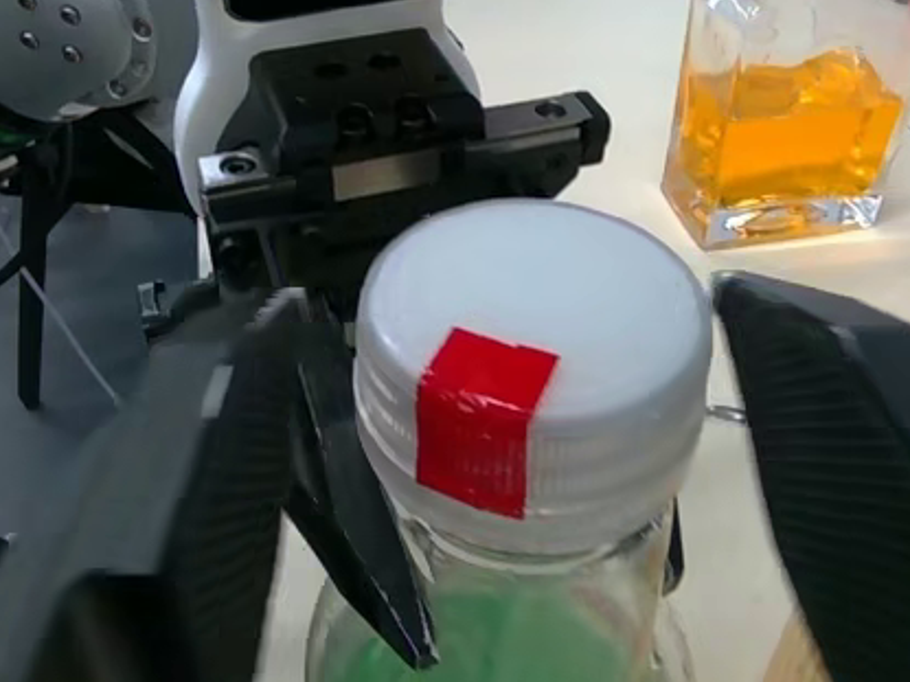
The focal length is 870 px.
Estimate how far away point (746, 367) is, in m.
0.09
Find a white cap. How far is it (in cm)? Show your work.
Pixel: (531, 358)
Endpoints: (358, 356), (705, 396)
Size in pixels = sqrt((705 - 358)^2 + (396 - 356)^2) = 349 px
Physical size: about 3.3 cm
Depth = focal length * physical size / size in pixels = 870 * 3.3 / 349 = 8.2 cm
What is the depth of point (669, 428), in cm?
7.8
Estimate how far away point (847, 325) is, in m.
0.08
